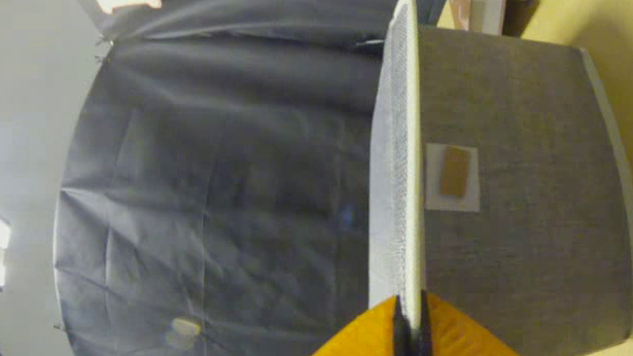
Is pixel x=561, y=275 nearer than 7 cm to the camera or not? Reply YES or NO. NO
please estimate depth for pixel x=236, y=149 roughly 101.6 cm
Check whether the distance from the camera to pixel x=266, y=32 exceeds 84 cm. Reply YES or NO. YES
For this photo, is pixel x=558, y=239 or pixel x=318, y=319 closer to the camera? pixel x=558, y=239
